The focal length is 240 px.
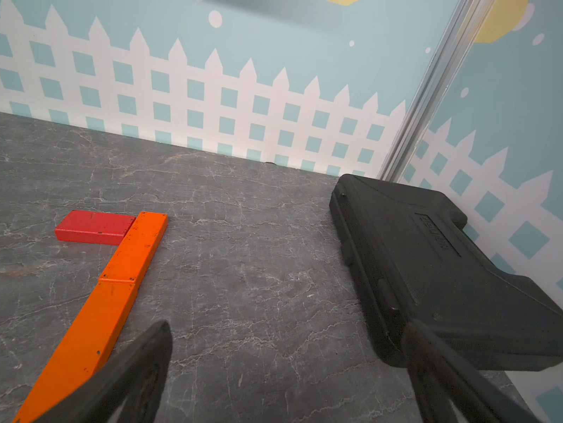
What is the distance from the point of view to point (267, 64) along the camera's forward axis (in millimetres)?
421

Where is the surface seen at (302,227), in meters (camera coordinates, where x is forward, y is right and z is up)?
(0.341, 0.031, -0.021)

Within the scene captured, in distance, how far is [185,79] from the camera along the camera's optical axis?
43.0cm

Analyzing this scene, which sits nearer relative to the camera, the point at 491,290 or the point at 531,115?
the point at 491,290

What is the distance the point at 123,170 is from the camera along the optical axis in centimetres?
35.3

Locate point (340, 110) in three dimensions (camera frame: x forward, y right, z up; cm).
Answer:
(47.6, 12.2, 19.4)

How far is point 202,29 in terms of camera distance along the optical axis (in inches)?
15.23

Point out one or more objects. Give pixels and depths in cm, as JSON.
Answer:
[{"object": "black case", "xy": [449, 275], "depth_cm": 22.7}, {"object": "orange block", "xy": [134, 253], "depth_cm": 23.4}]

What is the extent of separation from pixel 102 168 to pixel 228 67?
257mm

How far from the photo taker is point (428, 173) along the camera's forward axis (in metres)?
0.442

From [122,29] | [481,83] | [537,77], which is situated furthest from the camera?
[122,29]

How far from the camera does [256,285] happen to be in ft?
0.822

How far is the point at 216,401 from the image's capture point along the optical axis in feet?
0.560

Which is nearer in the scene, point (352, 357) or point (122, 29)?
point (352, 357)

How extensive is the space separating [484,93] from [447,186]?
139 millimetres

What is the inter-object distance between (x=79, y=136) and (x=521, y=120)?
2.143ft

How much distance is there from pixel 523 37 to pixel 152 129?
0.613m

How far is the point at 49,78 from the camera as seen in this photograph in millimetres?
418
